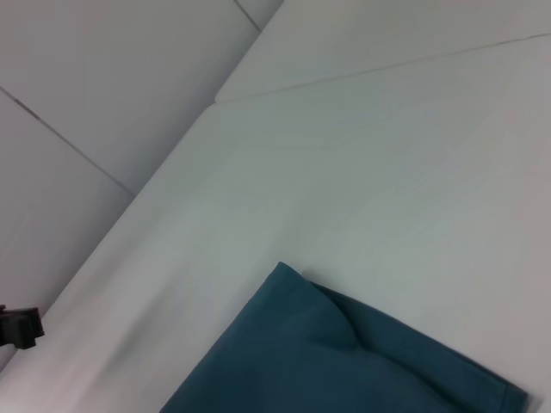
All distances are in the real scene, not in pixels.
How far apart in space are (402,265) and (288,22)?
26.41 inches

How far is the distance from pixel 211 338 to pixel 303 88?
1.218ft

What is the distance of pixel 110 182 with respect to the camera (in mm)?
907

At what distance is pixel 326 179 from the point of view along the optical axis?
0.52m

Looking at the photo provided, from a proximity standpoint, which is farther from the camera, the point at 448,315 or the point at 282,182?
the point at 282,182

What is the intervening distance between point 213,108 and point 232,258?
43.4 cm

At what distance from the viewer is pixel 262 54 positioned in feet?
3.01

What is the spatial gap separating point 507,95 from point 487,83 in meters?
0.03

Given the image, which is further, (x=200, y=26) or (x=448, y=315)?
(x=200, y=26)

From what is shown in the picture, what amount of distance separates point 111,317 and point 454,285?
466 mm

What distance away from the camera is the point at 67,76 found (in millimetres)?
848

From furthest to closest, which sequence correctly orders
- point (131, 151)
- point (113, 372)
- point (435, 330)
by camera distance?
1. point (131, 151)
2. point (113, 372)
3. point (435, 330)

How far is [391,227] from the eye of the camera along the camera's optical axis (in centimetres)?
41.2

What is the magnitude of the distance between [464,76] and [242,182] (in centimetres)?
28.8

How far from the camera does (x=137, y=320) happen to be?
23.92 inches

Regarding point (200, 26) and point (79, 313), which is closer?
point (79, 313)

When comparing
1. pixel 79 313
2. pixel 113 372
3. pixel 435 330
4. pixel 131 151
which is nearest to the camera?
pixel 435 330

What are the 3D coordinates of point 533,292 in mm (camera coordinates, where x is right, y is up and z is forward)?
(143, -47, 298)

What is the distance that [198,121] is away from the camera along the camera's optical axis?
0.93 metres

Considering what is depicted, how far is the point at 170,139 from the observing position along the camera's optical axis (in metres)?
0.96

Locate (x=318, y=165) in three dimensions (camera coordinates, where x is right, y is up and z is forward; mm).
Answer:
(41, 47, 547)

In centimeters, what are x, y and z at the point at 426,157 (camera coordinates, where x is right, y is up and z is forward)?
(12.3, 4.4, 43.8)

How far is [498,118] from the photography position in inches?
16.13
